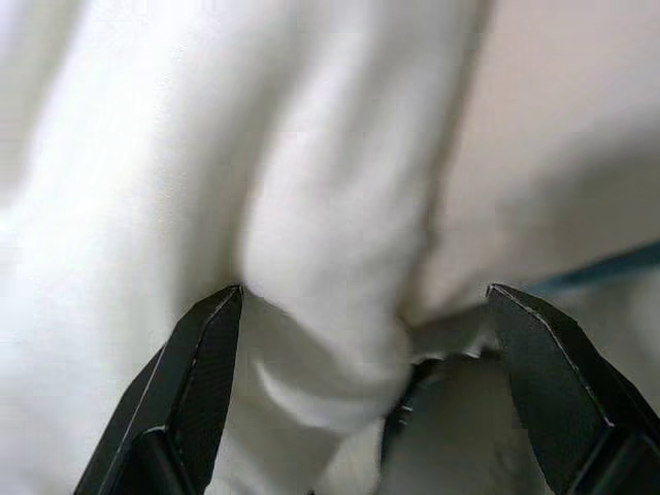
1. What's the depth to the duvet at (330, 237)? Measure in centimetres. Return JSON.
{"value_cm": 9.1}
2. I need the actual distance from the duvet at (330, 237) to the spot at pixel (164, 453), not the on-screen one. Measure in centimetres. Return JSON.
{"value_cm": 5.0}
3. What's nearer the camera in this picture, the spot at pixel (289, 268) or the spot at pixel (160, 475)? Return JSON.
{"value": "spot at pixel (160, 475)"}
4. Now find how far the spot at pixel (257, 92) is from the spot at pixel (212, 257). Measure in centimetres. Return JSON.
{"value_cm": 3.7}
5. So how far is the spot at pixel (289, 268) from the spot at pixel (111, 261)? Measure in centimetres. Return JSON.
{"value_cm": 3.7}
6. I want to know how far the spot at pixel (134, 18) is from the camera. Measure in centimetres. Return JSON.
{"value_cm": 8.1}
7. How much farther off is the spot at pixel (212, 257) than the spot at pixel (164, 453)? Measure in centimetres. Return JSON.
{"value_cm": 2.7}
